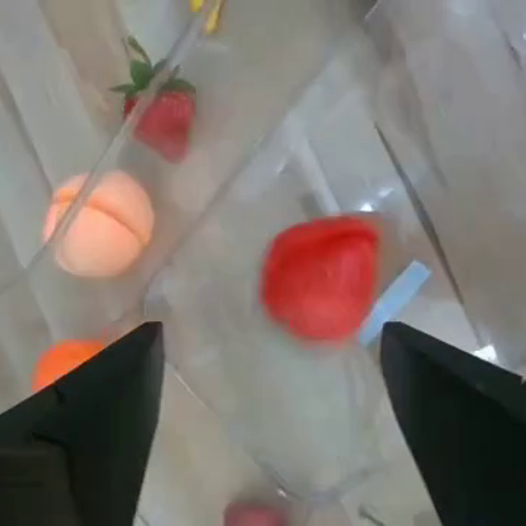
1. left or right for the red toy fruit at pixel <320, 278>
right
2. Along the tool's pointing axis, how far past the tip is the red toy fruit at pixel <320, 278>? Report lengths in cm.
7.3 cm
